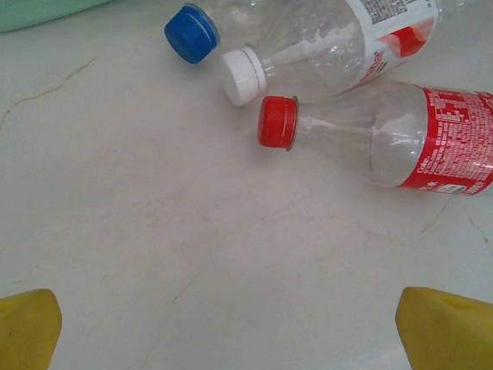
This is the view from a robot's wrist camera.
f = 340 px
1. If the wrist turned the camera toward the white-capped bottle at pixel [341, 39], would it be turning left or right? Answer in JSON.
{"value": "right"}
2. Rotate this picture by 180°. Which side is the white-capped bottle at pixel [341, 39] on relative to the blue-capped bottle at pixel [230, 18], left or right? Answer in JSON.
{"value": "left"}
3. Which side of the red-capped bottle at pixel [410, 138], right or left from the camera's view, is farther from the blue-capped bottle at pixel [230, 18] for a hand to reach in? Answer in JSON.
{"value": "right"}
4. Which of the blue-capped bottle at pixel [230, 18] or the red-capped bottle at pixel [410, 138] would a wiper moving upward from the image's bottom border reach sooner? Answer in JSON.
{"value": "the red-capped bottle"}
